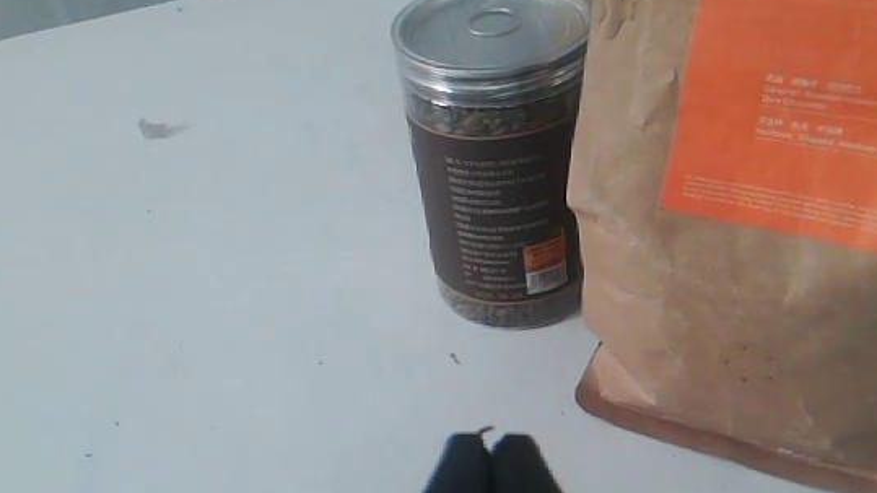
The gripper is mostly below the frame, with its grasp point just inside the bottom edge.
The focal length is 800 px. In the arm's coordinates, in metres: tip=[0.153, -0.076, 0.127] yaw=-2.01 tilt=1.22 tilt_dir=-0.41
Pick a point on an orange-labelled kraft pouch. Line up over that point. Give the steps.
Orange-labelled kraft pouch: pixel (788, 166)
Where the gripper would land: below the image
Error right in the image ≈ 0.077 m
Error up in the image ≈ 0.110 m
Image right, in the arm's axes = (cos(yaw), sin(yaw)) = (cos(-2.01), sin(-2.01)) = (-0.425, -0.905)
Image up, in the arm's axes = (-sin(yaw), cos(yaw)) = (0.905, -0.425)
Move = error right · image right + error up · image up = 0.077 · (-0.425, -0.905) + 0.110 · (0.905, -0.425) = (0.067, -0.116) m
Target = tip + move = (0.153, -0.076) + (0.067, -0.116) = (0.220, -0.192) m
Distance to move = √(0.067² + (-0.116)²) = 0.134 m
Lined up before moving (within 0.02 m)? 0.134 ≥ 0.02, so no
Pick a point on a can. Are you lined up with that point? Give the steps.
Can: pixel (492, 46)
Where the gripper would land: below the image
Error right in the image ≈ 0.000 m
Error up in the image ≈ 0.188 m
Image right, in the arm's axes = (cos(yaw), sin(yaw)) = (cos(-2.01), sin(-2.01)) = (-0.425, -0.905)
Image up, in the arm's axes = (-sin(yaw), cos(yaw)) = (0.905, -0.425)
Move = error right · image right + error up · image up = 0.000 · (-0.425, -0.905) + 0.188 · (0.905, -0.425) = (0.170, -0.080) m
Target = tip + move = (0.153, -0.076) + (0.170, -0.080) = (0.323, -0.156) m
Distance to move = √(0.170² + (-0.080)²) = 0.188 m
Lined up (within 0.02 m)? 0.188 ≥ 0.02, so no
